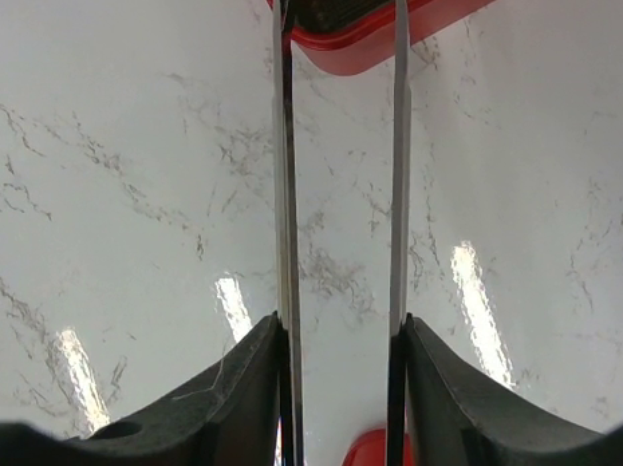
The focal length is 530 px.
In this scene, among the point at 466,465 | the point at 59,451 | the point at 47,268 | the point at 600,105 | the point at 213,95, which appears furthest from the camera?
the point at 47,268

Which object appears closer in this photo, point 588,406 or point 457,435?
point 457,435

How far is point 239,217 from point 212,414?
0.193 meters

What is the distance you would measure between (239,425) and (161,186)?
208 mm

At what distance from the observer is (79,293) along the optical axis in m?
0.290

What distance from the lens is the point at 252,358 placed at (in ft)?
0.357

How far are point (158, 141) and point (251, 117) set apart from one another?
5.0cm

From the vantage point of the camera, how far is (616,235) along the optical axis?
234mm

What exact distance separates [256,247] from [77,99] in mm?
119

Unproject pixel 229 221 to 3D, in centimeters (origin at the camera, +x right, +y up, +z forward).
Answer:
(-4.1, 0.6, 27.0)

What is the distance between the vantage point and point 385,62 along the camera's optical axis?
0.247 m

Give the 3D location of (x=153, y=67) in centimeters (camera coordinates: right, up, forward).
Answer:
(-7.8, 8.2, 26.9)

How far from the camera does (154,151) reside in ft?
0.898

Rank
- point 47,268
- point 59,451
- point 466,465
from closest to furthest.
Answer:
point 59,451 < point 466,465 < point 47,268

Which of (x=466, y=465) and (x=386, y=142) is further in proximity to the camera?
(x=386, y=142)

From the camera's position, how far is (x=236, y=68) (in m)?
0.261

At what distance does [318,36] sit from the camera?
7.73 inches

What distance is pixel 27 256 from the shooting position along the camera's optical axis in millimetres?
294

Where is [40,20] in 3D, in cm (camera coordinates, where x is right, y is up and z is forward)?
(-13.6, 10.7, 27.8)

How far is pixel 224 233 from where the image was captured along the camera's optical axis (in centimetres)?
27.1

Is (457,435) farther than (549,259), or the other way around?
(549,259)

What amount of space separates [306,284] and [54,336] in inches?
5.76

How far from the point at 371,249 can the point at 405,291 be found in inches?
1.03
